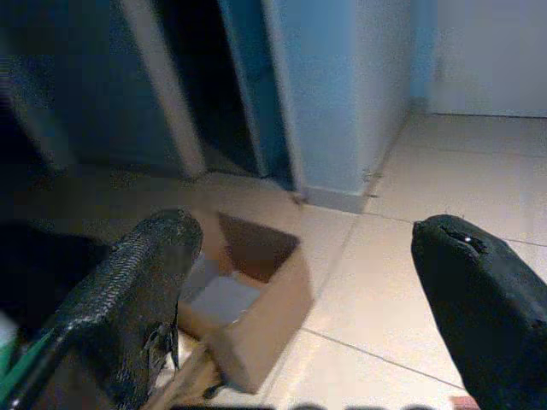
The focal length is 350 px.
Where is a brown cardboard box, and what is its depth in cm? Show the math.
Pixel: (282, 282)
Opposite edges: (233, 383), (257, 225)
Size in pixels = √((257 - 233)² + (383 - 225)²) = 160 px
Physical size ≈ 39.0 cm
Distance = focal length · physical size / size in pixels = 350 · 39.0 / 160 = 85.3 cm
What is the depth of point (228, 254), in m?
1.08
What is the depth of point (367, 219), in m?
1.21
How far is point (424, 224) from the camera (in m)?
0.09
